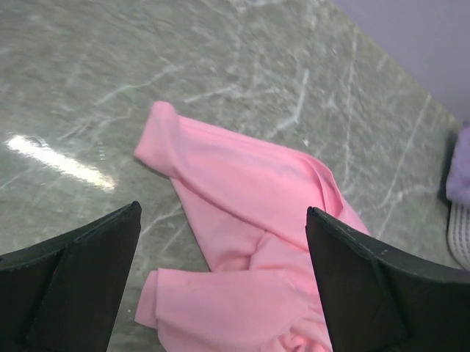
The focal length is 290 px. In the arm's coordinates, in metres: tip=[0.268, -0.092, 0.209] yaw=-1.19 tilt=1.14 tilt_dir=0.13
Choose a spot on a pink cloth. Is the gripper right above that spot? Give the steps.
Pink cloth: pixel (247, 190)
Where the gripper would land: (143, 223)
Gap right in the image ≈ 0.132 m
Gap up in the image ≈ 0.047 m
Image right, in the arm's axes = (cos(yaw), sin(yaw)) = (cos(-1.19), sin(-1.19)) = (0.372, -0.928)
Image up, in the arm's axes = (-sin(yaw), cos(yaw)) = (0.928, 0.372)
Move = gap right × image right + gap up × image up = 0.132 × (0.372, -0.928) + 0.047 × (0.928, 0.372) = (0.093, -0.105) m
Target = tip + move = (0.268, -0.092) + (0.093, -0.105) = (0.361, -0.197) m
Distance to move = √(0.093² + (-0.105)²) = 0.140 m
Lined up (within 0.02 m)? 0.140 ≥ 0.02, so no
